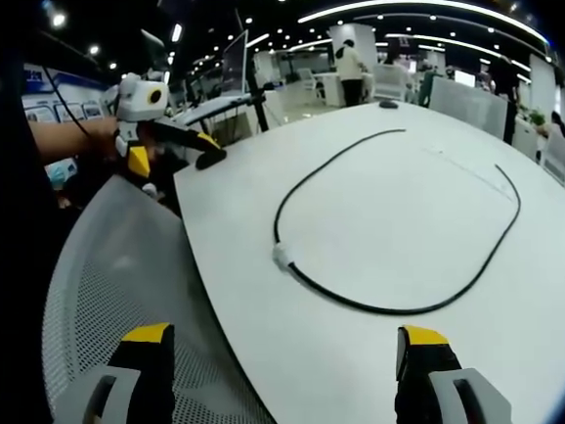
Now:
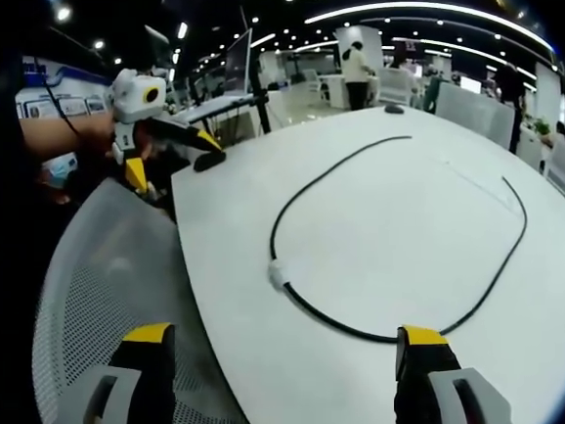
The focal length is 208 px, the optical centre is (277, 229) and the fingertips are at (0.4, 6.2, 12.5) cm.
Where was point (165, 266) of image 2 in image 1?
[173, 260]
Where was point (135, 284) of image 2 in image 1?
[144, 277]
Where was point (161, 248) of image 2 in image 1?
[168, 242]
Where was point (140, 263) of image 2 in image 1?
[147, 259]
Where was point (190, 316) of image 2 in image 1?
[200, 306]
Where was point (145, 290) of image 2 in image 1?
[154, 282]
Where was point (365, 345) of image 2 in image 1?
[368, 319]
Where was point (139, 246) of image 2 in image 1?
[146, 241]
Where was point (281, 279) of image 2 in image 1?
[286, 260]
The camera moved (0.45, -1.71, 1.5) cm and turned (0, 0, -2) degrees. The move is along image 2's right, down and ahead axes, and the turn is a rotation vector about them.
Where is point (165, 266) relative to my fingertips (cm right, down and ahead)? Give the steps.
Match in image 1: (173, 260)
Lens distortion: too large to triangulate
Depth ≈ 28.2 cm
Right of the camera ≈ -17.2 cm
Down from the camera ≈ 5.7 cm
From the fingertips = (right, down, depth) − fingertips = (-17.2, 5.7, 28.2) − (0.4, 6.2, 12.5) = (-17.6, -0.5, 15.7) cm
Would the fingertips close on that exact spot? no
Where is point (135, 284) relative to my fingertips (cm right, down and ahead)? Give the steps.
Match in image 1: (144, 277)
Lens distortion: too large to triangulate
Depth ≈ 21.4 cm
Right of the camera ≈ -18.3 cm
Down from the camera ≈ 7.1 cm
From the fingertips = (right, down, depth) − fingertips = (-18.3, 7.1, 21.4) − (0.4, 6.2, 12.5) = (-18.7, 0.9, 8.9) cm
Would the fingertips close on that exact spot? no
